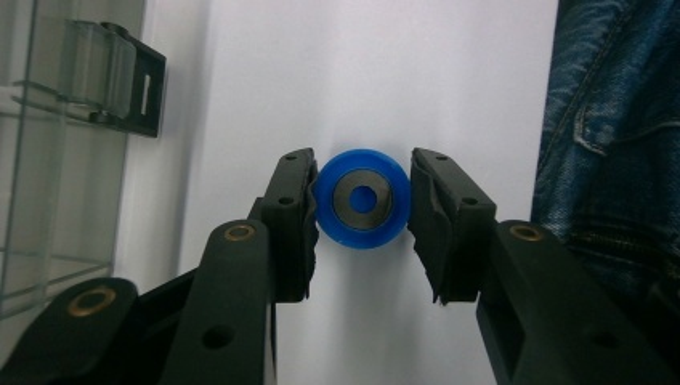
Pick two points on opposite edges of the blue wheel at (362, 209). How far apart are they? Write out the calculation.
Actual size ≈ 2.7 cm
Endpoints: (362, 149), (362, 247)
Size in pixels = 247 − 149 = 98 px
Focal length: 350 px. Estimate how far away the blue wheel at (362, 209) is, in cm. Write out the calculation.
Distance = focal length × actual size / size in pixels = 350 × 2.7 / 98 = 9.6 cm
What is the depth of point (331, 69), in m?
0.118
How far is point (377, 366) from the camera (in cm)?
11.9
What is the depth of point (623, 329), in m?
0.050
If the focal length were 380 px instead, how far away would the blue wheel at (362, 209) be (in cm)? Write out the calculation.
Distance = focal length × actual size / size in pixels = 380 × 2.7 / 98 = 10.5 cm
